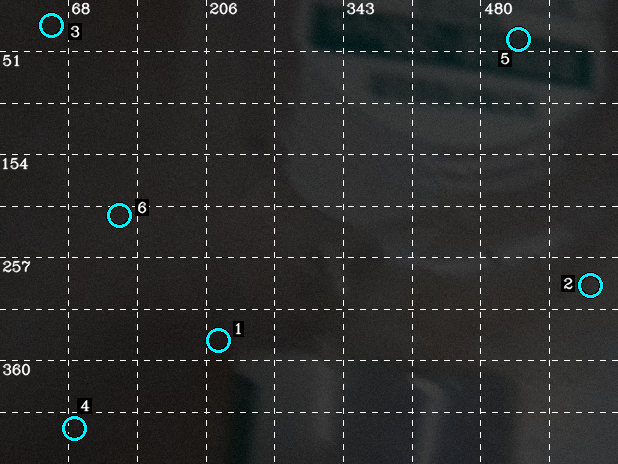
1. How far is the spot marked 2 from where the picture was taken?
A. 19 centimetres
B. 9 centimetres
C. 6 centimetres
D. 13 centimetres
D. 13 centimetres
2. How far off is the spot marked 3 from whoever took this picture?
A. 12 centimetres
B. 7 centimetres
A. 12 centimetres
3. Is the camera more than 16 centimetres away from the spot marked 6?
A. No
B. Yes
A. No
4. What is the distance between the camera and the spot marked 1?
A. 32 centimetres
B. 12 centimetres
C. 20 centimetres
B. 12 centimetres
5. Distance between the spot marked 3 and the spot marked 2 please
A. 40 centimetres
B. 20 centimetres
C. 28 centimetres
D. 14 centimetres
D. 14 centimetres
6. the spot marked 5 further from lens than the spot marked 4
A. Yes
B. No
B. No
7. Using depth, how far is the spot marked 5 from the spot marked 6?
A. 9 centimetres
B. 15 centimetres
A. 9 centimetres
